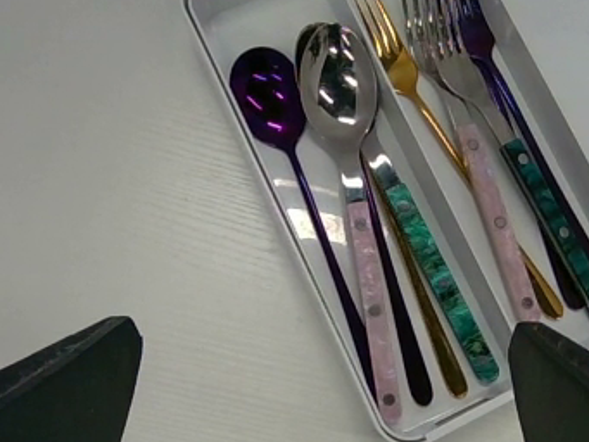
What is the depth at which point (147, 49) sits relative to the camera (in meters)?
0.403

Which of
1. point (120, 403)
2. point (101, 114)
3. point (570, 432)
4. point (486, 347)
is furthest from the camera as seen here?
point (101, 114)

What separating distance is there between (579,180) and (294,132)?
160 millimetres

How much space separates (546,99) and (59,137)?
0.895ft

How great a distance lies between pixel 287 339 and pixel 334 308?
0.098 feet

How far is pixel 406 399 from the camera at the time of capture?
1.138ft

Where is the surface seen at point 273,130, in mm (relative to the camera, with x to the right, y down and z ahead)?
(-10, -48, 369)

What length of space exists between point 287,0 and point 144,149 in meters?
0.120

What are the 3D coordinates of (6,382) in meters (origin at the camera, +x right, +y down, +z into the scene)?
(-0.044, 0.025, 0.106)

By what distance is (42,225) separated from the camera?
0.379m

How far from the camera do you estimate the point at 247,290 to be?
368 mm

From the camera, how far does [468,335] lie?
1.129ft

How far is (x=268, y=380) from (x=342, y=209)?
0.330ft

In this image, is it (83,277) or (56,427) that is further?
(83,277)

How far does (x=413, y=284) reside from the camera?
35.8cm

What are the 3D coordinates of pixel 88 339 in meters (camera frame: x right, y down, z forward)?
(-0.039, 0.023, 0.131)

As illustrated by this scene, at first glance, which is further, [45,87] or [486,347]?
[45,87]

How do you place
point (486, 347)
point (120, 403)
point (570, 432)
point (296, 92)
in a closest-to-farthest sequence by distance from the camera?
1. point (570, 432)
2. point (120, 403)
3. point (486, 347)
4. point (296, 92)

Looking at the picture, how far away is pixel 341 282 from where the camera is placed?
36.1 centimetres

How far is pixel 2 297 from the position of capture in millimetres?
370

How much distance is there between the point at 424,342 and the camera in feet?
1.160

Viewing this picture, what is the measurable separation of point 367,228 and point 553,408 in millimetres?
245

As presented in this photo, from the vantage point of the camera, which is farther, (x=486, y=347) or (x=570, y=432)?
(x=486, y=347)
